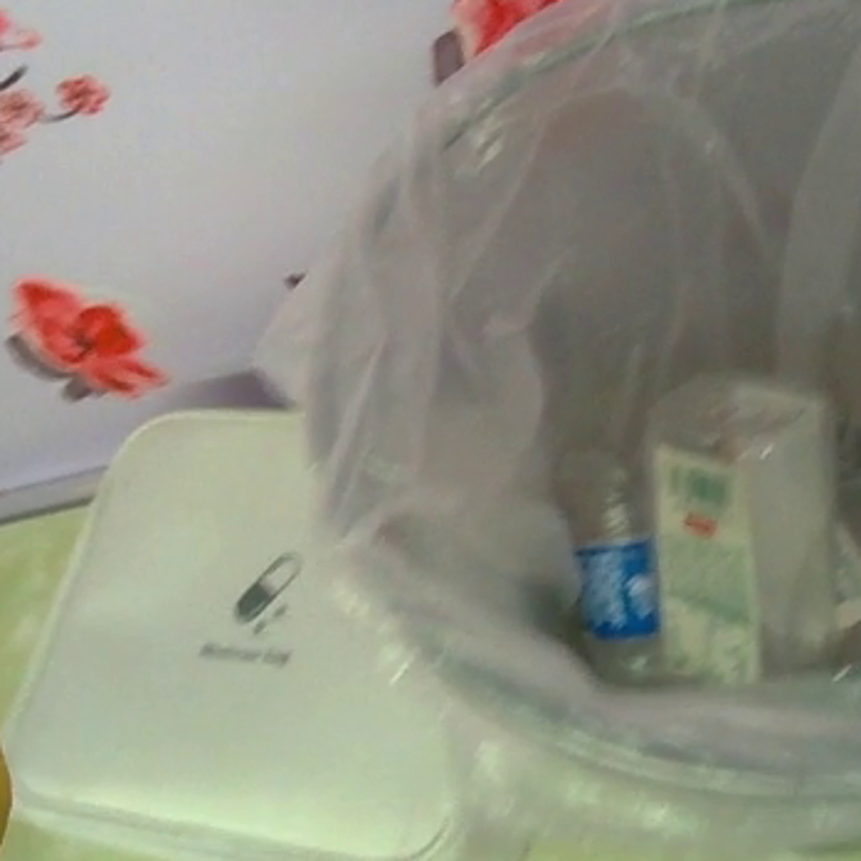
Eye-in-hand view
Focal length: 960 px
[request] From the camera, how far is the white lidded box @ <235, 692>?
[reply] around 454 mm
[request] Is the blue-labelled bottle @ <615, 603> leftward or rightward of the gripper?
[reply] right
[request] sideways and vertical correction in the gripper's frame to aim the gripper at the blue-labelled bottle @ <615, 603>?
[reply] right 68 mm; down 206 mm
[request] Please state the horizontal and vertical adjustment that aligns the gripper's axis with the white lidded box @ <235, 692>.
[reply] left 109 mm; down 257 mm
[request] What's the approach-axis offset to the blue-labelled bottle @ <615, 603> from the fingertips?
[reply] around 281 mm
